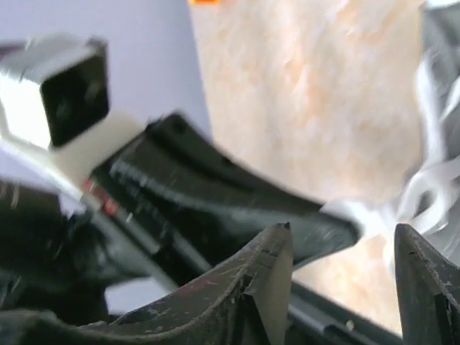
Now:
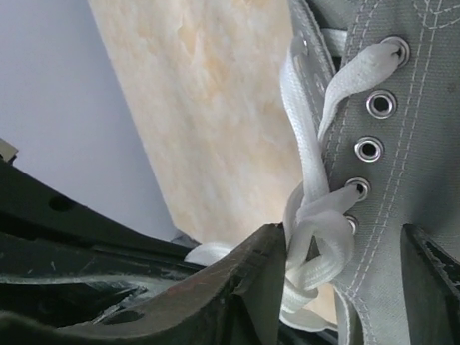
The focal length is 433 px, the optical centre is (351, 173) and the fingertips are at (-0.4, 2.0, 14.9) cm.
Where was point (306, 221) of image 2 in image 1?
[421, 181]
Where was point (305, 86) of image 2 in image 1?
[435, 83]
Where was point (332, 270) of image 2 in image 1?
[440, 223]
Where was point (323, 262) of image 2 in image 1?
[431, 216]
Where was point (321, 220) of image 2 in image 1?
[433, 182]
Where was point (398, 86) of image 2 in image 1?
out of view
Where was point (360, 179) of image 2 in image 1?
out of view
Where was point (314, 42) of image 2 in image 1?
[443, 54]
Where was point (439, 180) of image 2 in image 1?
out of view
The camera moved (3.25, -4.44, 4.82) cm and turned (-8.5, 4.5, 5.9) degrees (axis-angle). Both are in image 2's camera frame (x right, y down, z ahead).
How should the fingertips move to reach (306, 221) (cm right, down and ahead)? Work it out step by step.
Match in image 1: (421, 181)
Lens distortion: small
Without the rotation = (421, 181) rotated by (8.5, -4.5, -5.9) degrees = (384, 111)
Shift in y = 111 - 221 = -110 px
Pixels from centre = 111 - 173 = -62 px
Depth = (focal length * move down - pixels from centre * move ahead) / shift = (433 * (-4.44) - (-62) * 4.82) / (-110) = (-1922.52 - (-298.84)) / (-110) = -1623.68 / (-110) = 14.8 cm
Right of the camera = (x - centre x) * depth / focal length = (306 - 351) * 14.8 / 433 = -1.5 cm
Down from the camera = (y - centre y) * depth / focal length = (221 - 173) * 14.8 / 433 = 1.6 cm
Offset = (right, down, depth) - fingertips = (-1.5, 1.6, 14.8) - (-0.4, 2.0, 14.9) = (-1.1, -0.4, -0.1) cm
If I closed now, would that point be between the fingertips? yes
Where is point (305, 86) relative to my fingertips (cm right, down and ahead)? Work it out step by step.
Match in image 1: (435, 83)
Lens distortion: small
Without the rotation = (435, 83) rotated by (8.5, -4.5, -5.9) degrees = (390, 8)
Shift in x = 390 - 305 = 85 px
Pixels from centre = 390 - 351 = 39 px
Depth = (focal length * move right - pixels from centre * move ahead) / shift = (433 * 3.25 - 39 * 4.82) / 85 = (1407.25 - 187.98) / 85 = 1219.27 / 85 = 14.3 cm
Right of the camera = (x - centre x) * depth / focal length = (305 - 351) * 14.3 / 433 = -1.5 cm
Down from the camera = (y - centre y) * depth / focal length = (86 - 173) * 14.3 / 433 = -2.9 cm
Offset = (right, down, depth) - fingertips = (-1.5, -2.9, 14.3) - (-0.4, 2.0, 14.9) = (-1.1, -4.9, -0.6) cm
If I closed now, would that point be between the fingertips? no
